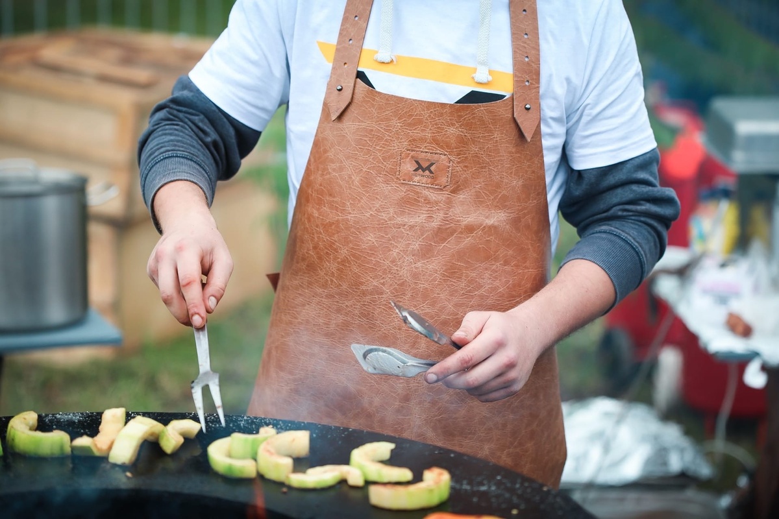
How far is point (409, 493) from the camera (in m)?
2.37
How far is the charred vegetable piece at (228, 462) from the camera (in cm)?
243.6
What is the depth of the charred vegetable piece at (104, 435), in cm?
247.4
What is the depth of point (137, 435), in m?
2.45
